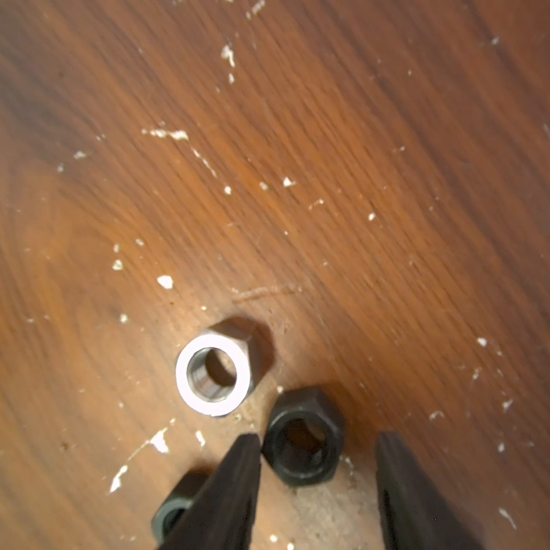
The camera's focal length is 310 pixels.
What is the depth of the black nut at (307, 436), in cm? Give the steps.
Actual span ≈ 2.4 cm
Opposite edges: (267, 427), (343, 445)
Apparent span = √((343 − 267)² + (445 − 427)²) = 78 px
Depth = focal length × actual span ÷ apparent span = 310 × 2.4 ÷ 78 = 9.5 cm
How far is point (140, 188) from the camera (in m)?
0.113
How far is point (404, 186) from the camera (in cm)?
10.5
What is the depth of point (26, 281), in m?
0.116
